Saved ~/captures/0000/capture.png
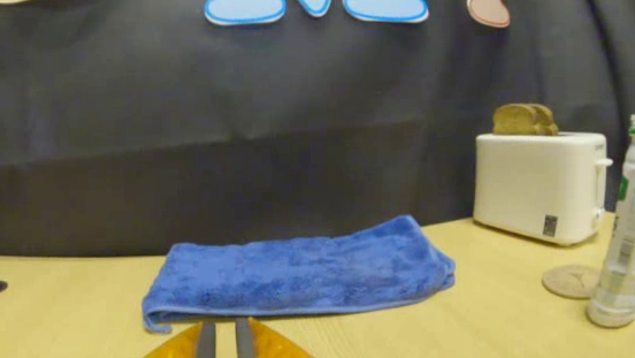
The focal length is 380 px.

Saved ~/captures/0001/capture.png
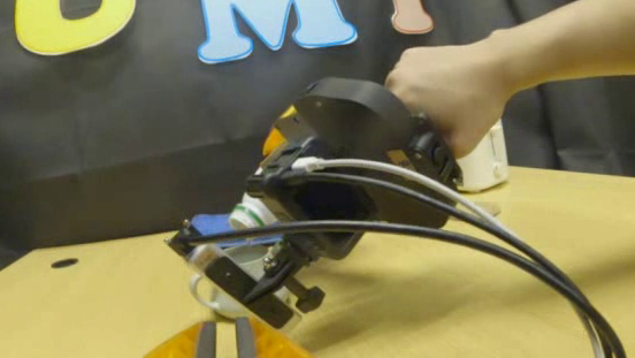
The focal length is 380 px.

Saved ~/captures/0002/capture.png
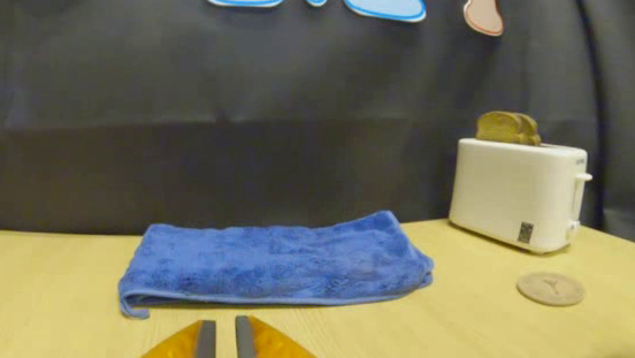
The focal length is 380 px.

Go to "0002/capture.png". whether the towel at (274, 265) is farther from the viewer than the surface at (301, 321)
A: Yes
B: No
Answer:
A
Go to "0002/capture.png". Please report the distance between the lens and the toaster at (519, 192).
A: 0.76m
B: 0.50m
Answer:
B
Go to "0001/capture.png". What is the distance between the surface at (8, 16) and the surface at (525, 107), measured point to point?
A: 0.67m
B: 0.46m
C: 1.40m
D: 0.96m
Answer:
C
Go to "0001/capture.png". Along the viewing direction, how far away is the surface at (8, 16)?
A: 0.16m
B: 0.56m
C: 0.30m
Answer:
B
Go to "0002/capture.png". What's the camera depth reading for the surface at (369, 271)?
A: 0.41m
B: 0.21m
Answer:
A
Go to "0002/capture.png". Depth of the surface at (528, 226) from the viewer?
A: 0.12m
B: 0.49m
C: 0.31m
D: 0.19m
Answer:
B
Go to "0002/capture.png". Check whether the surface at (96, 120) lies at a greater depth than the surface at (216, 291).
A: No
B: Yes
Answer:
B
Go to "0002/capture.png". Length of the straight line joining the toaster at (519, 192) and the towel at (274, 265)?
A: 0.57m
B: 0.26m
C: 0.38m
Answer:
C
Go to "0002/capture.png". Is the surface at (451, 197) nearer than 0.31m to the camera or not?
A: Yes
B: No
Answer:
B
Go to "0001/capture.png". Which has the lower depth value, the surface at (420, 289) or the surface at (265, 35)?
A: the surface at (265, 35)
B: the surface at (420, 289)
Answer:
B
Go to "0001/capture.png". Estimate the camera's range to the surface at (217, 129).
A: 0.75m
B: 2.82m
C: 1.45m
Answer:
A
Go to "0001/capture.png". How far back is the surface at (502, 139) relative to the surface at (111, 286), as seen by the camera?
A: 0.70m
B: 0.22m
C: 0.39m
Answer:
B
